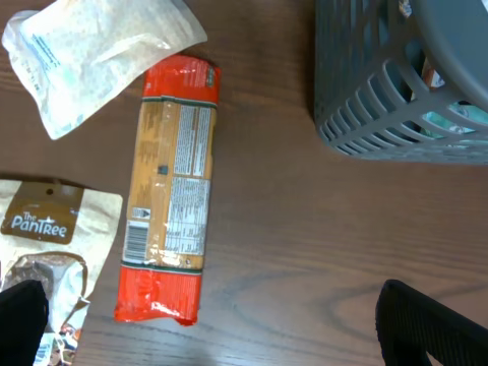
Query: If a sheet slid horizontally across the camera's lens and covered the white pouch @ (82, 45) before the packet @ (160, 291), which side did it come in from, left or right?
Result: left
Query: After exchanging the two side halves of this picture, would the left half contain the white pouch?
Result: no
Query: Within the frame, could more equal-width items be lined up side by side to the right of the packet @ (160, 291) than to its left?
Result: yes
